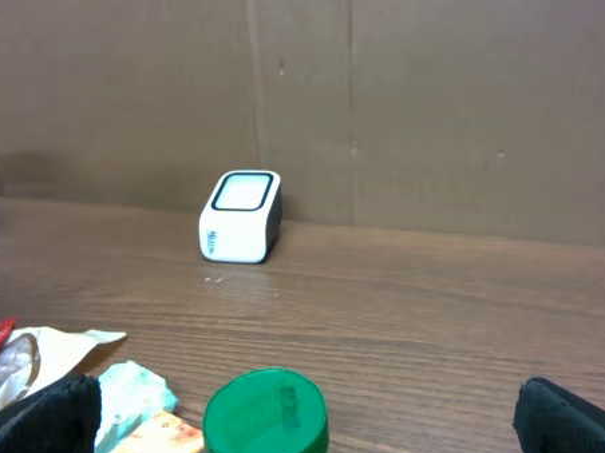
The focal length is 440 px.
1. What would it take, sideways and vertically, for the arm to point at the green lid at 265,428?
Shift 23 millimeters to the left and 108 millimeters down.
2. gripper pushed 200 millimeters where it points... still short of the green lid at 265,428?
nope
